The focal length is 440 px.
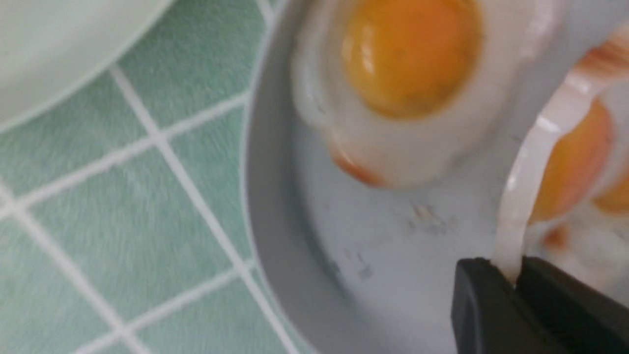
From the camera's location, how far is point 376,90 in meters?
0.126

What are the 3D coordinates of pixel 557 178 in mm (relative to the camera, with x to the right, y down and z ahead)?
(69, -2, 132)

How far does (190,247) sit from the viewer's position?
137mm

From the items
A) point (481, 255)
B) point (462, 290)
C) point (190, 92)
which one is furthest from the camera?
point (481, 255)

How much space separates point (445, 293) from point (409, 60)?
3.70 inches

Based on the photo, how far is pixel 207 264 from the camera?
0.141m

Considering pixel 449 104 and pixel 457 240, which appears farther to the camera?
pixel 457 240

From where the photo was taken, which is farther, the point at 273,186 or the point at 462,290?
the point at 273,186

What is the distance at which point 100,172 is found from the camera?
12.1 cm

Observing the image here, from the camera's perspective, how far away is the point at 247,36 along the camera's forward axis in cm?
12.0

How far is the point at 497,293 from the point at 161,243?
0.094 meters

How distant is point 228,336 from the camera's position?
0.503 feet

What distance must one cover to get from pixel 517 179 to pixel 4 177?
131 mm

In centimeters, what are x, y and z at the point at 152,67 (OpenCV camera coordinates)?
(-4.4, -3.0, 11.5)

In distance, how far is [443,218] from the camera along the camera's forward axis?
160 mm

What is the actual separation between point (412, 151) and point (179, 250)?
3.09 inches

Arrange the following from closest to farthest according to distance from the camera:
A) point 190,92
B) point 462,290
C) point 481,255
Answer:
point 462,290, point 190,92, point 481,255

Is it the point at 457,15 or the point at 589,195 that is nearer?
the point at 457,15

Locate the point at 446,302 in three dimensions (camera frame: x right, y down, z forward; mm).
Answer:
(48, 46, 175)

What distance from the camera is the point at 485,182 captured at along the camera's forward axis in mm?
159

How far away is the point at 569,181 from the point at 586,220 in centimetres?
2.7

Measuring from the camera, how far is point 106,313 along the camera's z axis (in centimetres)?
13.6
